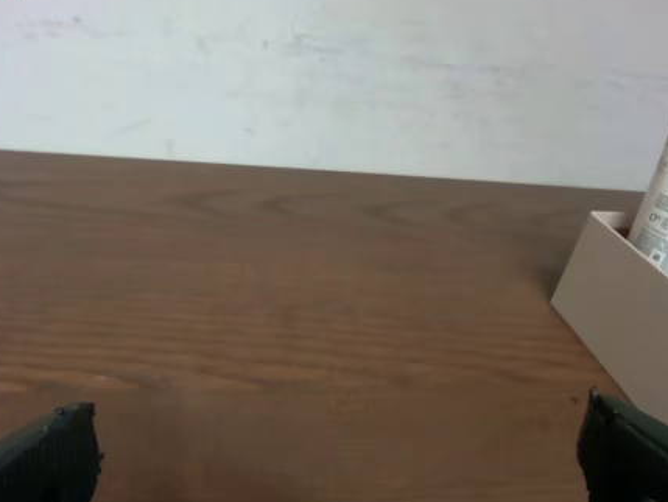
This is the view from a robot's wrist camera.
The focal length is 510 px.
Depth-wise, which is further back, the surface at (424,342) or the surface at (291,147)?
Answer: surface at (291,147)
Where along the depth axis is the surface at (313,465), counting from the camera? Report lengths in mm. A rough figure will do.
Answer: 279
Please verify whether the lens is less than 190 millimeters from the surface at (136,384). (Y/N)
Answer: N
